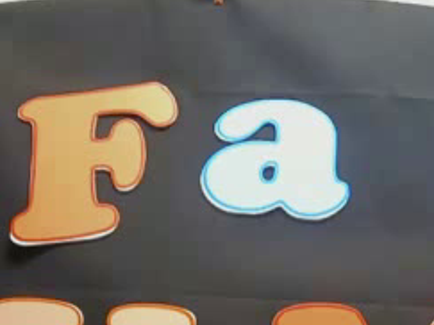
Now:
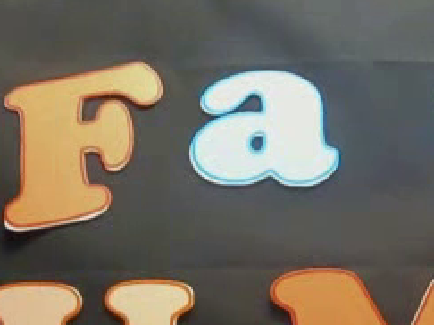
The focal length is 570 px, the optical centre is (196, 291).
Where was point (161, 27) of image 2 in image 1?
[180, 48]
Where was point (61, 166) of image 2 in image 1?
[71, 183]
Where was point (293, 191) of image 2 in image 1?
[302, 224]
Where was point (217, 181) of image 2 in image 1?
[226, 208]
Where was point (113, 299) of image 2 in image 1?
[115, 320]
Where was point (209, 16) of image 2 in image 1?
[229, 40]
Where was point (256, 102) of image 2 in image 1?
[270, 131]
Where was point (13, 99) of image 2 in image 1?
[27, 110]
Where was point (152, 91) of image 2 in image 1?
[167, 113]
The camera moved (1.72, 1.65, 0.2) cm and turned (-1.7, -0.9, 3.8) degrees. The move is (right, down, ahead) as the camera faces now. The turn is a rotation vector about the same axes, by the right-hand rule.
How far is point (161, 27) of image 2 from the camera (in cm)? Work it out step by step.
Same point in image 1: (180, 48)
Lens distortion: too large to triangulate
Depth by eye ≈ 82.6 cm
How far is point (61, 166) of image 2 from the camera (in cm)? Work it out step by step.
Same point in image 1: (71, 183)
Lens distortion: too large to triangulate
Depth by eye ≈ 82.4 cm
